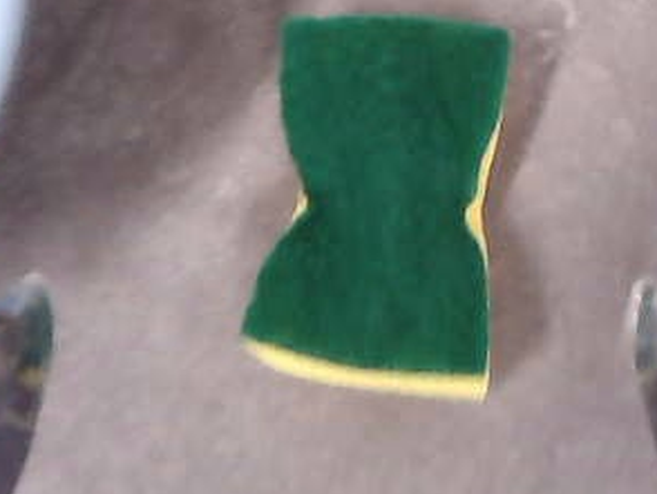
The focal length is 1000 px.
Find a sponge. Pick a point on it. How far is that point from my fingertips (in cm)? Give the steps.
Where the fingertips would meet: pixel (345, 310), depth ≈ 13.4 cm
Sponge: pixel (369, 296), depth ≈ 26.8 cm
Forward = object depth − fingertip depth = 26.8 − 13.4 = 13.4 cm
Right of the fingertips ≈ 0.6 cm
Down from the fingertips ≈ 2.2 cm
Total distance = √(forward² + right² + down²) = √(13.4² + 0.6² + 2.2²) = 13.6 cm
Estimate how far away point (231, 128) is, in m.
0.328
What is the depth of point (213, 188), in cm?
32.4
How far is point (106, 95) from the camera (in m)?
0.339
